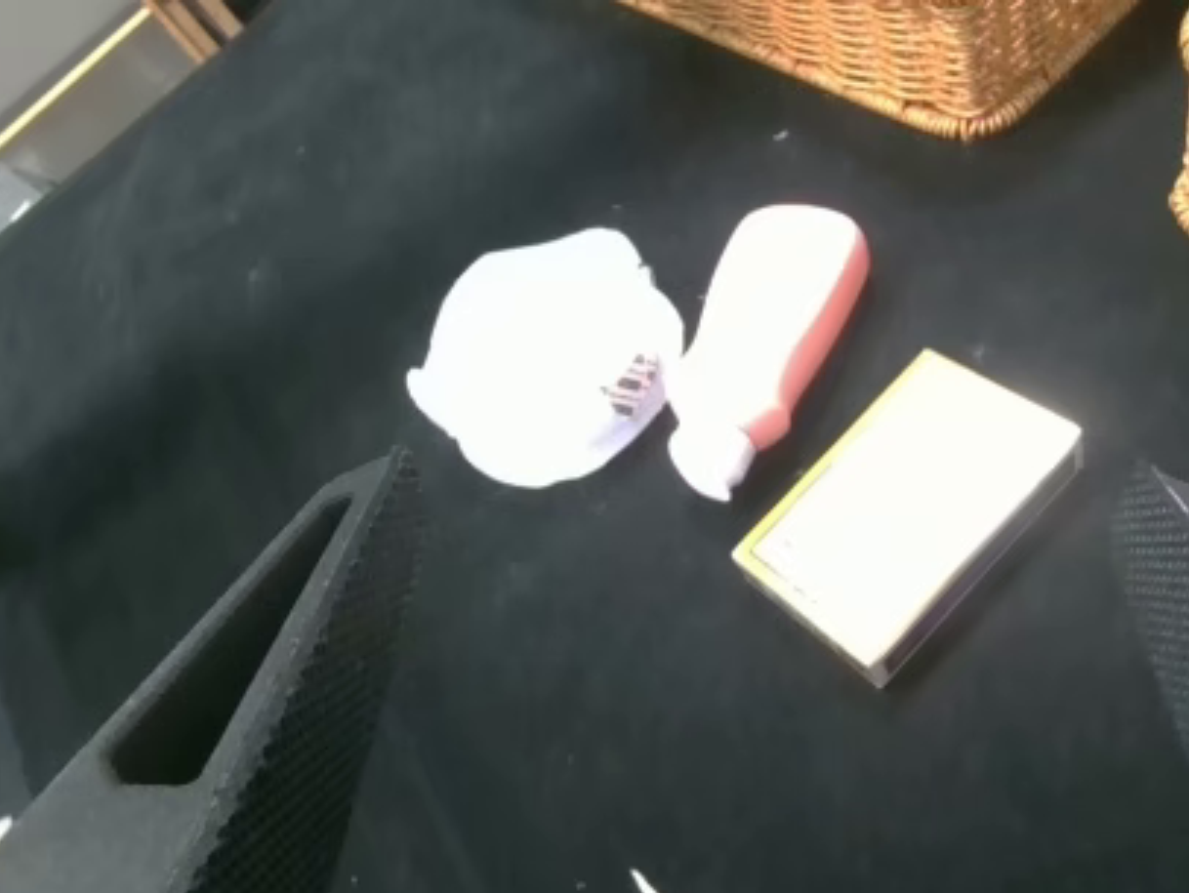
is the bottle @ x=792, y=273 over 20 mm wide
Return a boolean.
true
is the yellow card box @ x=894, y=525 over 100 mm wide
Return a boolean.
false
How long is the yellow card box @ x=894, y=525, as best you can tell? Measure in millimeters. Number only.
96
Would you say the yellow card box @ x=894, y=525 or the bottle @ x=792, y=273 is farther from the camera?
bottle
